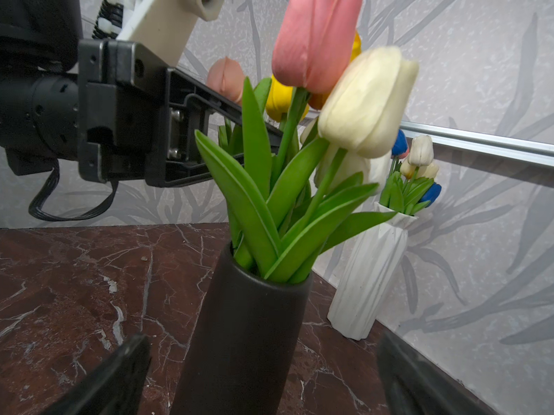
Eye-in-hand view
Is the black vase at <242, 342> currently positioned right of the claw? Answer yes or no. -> no
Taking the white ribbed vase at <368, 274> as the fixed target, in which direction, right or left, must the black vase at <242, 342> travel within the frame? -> right
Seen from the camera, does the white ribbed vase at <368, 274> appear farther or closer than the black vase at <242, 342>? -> farther
